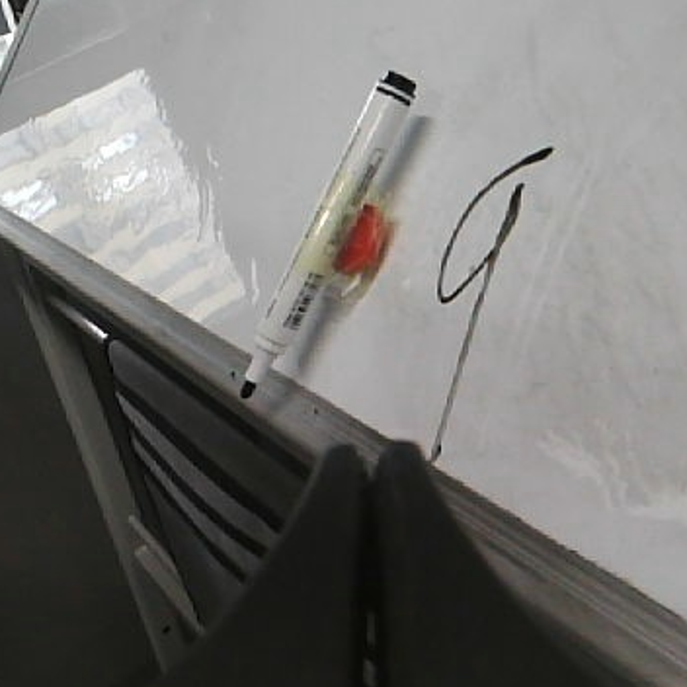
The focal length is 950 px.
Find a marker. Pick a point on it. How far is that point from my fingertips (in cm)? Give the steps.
Where the fingertips would meet: at (376, 512), depth ≈ 11.7 cm
Marker: at (309, 274), depth ≈ 36.2 cm
Ahead = object depth - fingertip depth = 36.2 - 11.7 = 24.5 cm
Right of the fingertips ≈ -2.4 cm
Down from the fingertips ≈ -2.4 cm
Distance = sqrt(ahead^2 + right^2 + down^2) = sqrt(24.5^2 + (-2.4)^2 + (-2.4)^2) = 24.7 cm
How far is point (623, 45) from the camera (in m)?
0.308
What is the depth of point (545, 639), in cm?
7.3
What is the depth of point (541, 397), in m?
0.287
